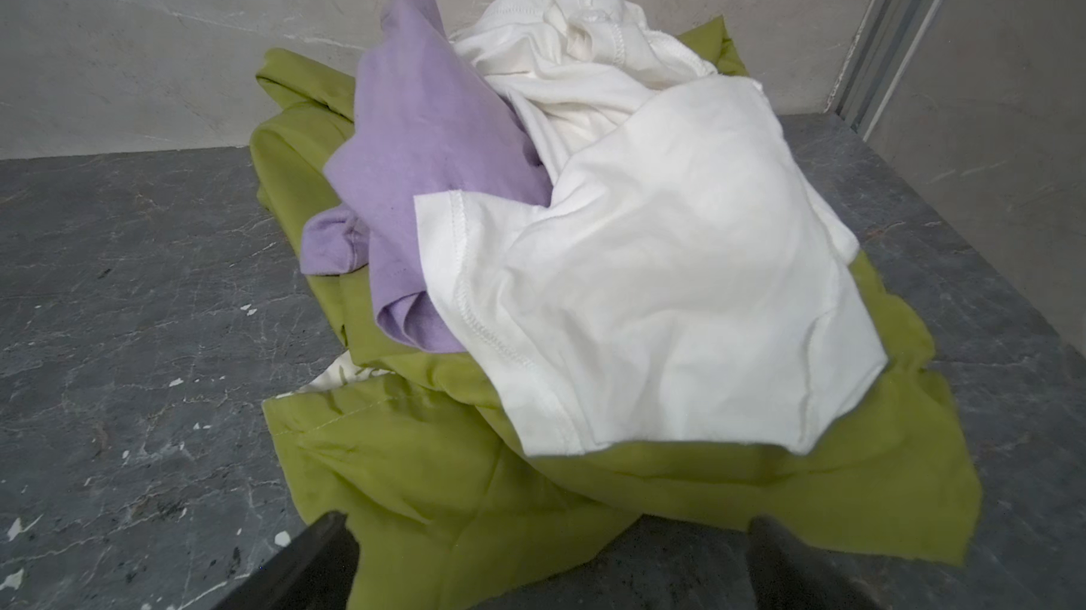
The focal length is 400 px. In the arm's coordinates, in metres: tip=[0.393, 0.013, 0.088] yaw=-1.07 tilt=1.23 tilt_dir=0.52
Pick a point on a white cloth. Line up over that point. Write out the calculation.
White cloth: at (655, 310)
Where the gripper would land: (556, 600)
Offset right in the picture ≈ 0.040 m
Offset up in the picture ≈ 0.073 m
Picture right, in the arm's axes = (cos(yaw), sin(yaw)) = (cos(-1.07), sin(-1.07)) = (0.480, -0.877)
Picture up, in the arm's axes = (-sin(yaw), cos(yaw)) = (0.877, 0.480)
Move = offset right * picture right + offset up * picture up = 0.040 * (0.480, -0.877) + 0.073 * (0.877, 0.480) = (0.083, 0.000) m
New position = tip + move = (0.393, 0.013) + (0.083, 0.000) = (0.476, 0.013) m
Distance to move = sqrt(0.083^2 + 0.000^2) = 0.083 m
Already lined up (within 0.02 m)? 0.083 >= 0.02, so no
